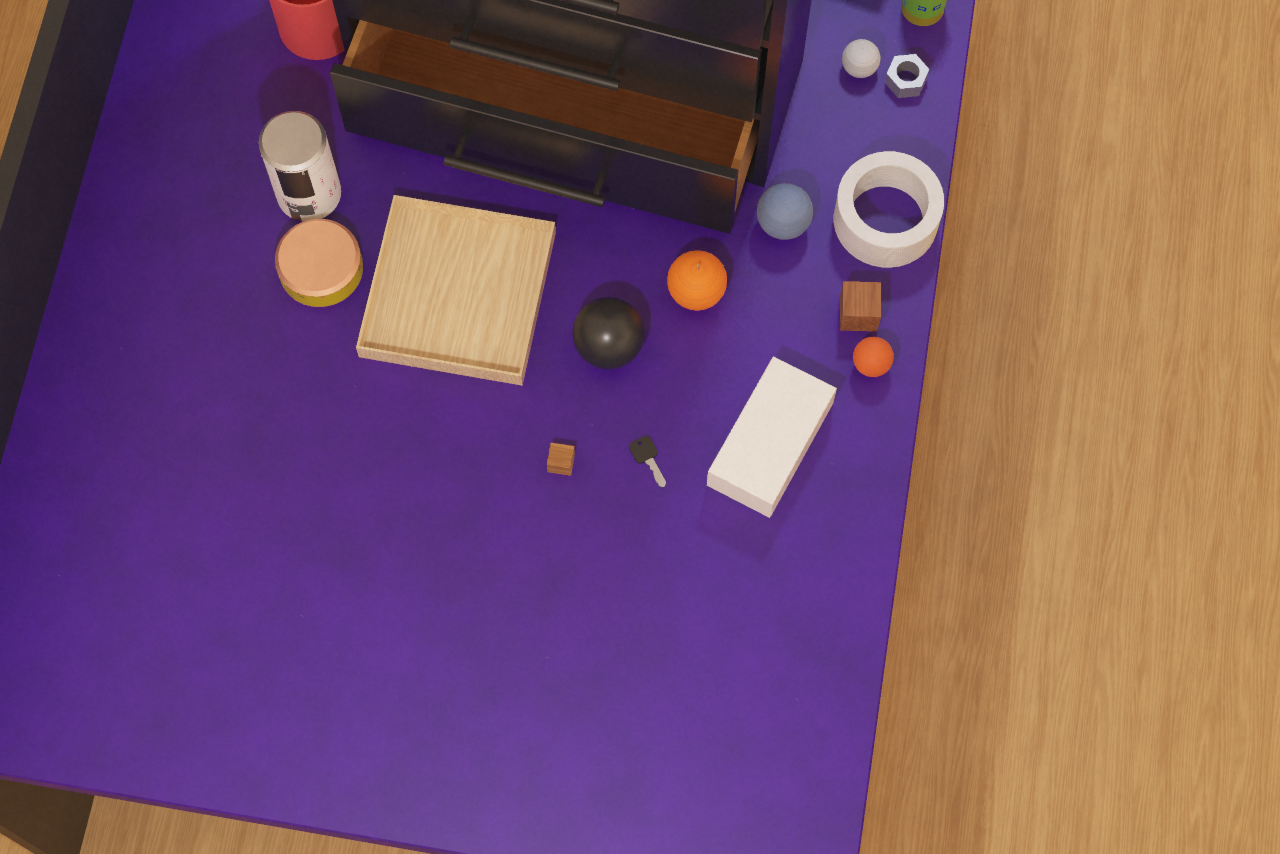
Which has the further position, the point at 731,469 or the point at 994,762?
the point at 994,762

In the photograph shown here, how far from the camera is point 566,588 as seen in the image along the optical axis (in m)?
2.092

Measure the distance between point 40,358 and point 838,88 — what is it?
861mm

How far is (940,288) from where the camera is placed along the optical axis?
288.2 cm

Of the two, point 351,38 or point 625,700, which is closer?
point 625,700

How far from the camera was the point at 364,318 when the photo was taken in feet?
7.089

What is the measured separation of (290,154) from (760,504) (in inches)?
22.35

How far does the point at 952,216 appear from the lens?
114.88 inches

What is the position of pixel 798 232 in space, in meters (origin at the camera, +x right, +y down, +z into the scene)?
(0.159, -0.195, 2.185)

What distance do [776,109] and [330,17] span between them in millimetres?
474

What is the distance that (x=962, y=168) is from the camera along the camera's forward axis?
9.654 feet

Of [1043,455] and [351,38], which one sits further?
[1043,455]

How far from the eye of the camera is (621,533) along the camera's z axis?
2111mm

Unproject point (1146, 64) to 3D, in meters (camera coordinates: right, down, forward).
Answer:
(0.697, -0.499, 2.997)

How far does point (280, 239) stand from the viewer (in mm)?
2217

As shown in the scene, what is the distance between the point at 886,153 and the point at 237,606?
0.784 metres

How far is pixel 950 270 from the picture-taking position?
9.484 ft

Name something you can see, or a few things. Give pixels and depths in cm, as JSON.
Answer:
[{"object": "cube", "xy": [860, 306], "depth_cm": 215.2}, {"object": "ball", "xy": [861, 58], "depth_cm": 224.8}]
